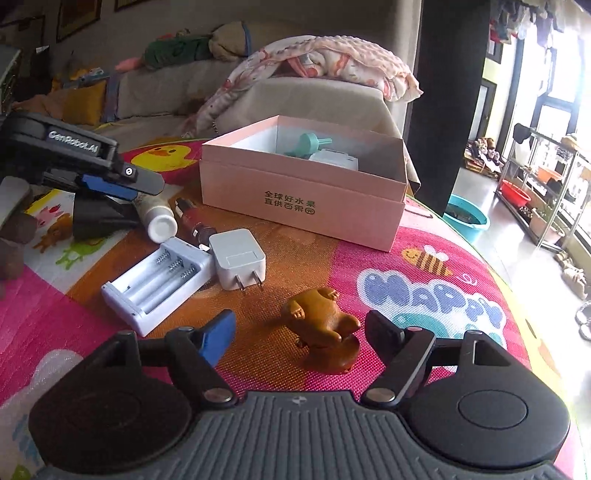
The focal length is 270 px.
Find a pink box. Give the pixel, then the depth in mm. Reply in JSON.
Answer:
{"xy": [296, 196], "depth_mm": 242}

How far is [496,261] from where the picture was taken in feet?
4.06

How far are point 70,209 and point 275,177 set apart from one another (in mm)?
260

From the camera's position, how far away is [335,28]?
883 mm

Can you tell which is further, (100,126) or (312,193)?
(100,126)

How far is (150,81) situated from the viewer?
1050 mm

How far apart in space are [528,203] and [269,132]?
99.50 inches

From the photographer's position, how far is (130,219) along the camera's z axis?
226mm

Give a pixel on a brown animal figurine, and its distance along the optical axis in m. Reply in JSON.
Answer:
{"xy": [325, 331], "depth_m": 0.132}

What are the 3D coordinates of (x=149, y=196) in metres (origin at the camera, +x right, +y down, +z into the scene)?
(-0.145, -0.050, 0.235)

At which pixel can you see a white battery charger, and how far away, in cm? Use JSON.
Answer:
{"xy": [155, 281], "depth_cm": 17.9}

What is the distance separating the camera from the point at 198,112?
54.4 centimetres

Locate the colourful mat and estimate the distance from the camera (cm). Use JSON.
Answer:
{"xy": [443, 295], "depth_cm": 20.3}

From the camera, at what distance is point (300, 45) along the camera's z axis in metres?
0.42

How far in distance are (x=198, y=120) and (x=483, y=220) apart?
1413 millimetres

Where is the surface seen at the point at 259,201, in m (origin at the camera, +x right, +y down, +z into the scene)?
(-0.038, -0.045, 0.258)

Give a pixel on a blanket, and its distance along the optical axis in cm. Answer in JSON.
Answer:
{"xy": [325, 63], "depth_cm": 44.5}

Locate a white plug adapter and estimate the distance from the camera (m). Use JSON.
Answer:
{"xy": [238, 262], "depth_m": 0.185}

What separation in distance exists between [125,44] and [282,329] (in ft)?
6.40

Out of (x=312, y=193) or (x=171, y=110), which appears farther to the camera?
(x=171, y=110)

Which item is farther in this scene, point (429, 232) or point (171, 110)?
point (171, 110)

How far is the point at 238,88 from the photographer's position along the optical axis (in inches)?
19.62

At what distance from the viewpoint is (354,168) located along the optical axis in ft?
1.15
